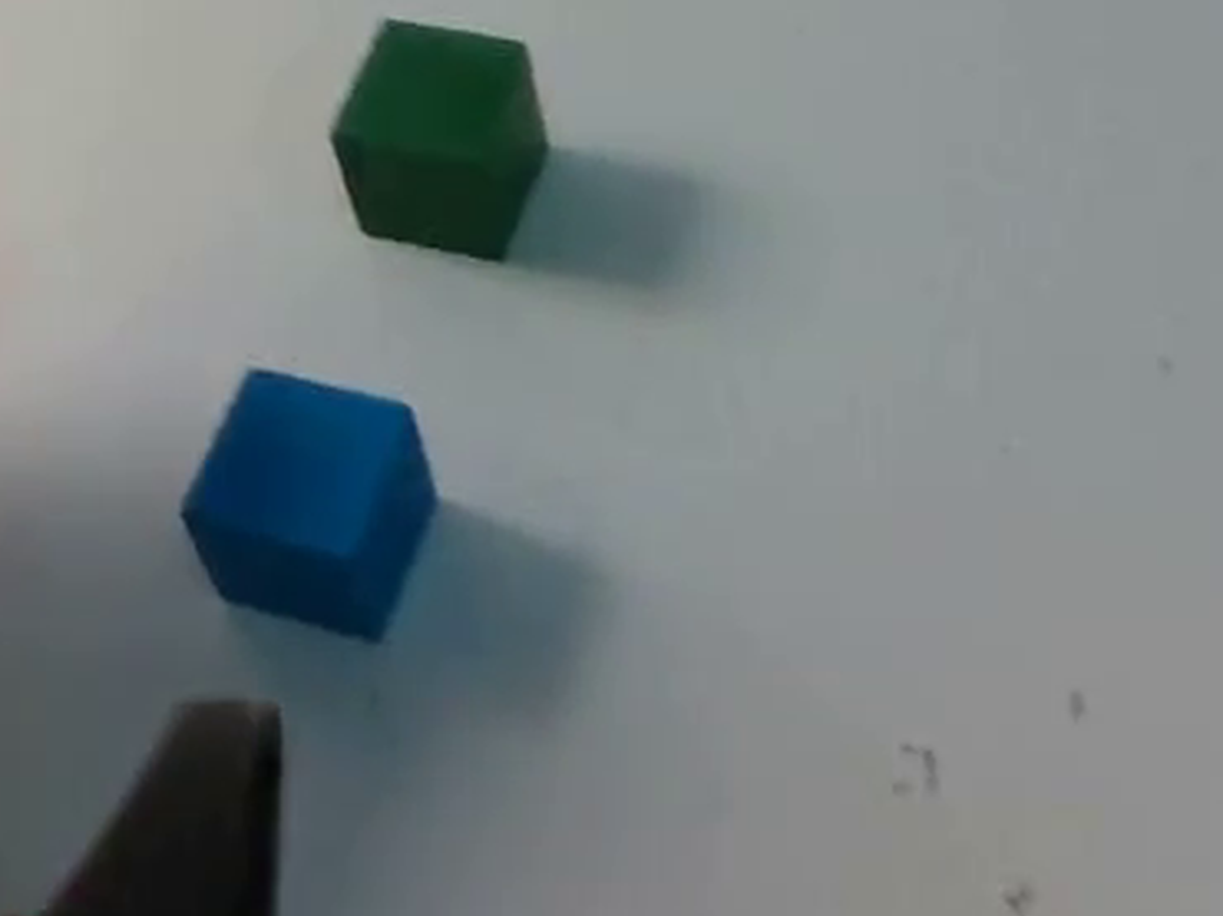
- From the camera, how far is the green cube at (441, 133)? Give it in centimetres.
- 61.5 centimetres.
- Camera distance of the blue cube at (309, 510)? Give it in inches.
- 21.4 inches.
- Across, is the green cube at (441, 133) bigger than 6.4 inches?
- No.
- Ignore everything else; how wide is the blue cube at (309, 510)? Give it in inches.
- 2.6 inches.
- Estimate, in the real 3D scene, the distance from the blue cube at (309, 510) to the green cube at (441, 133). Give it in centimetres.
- 13.6 centimetres.
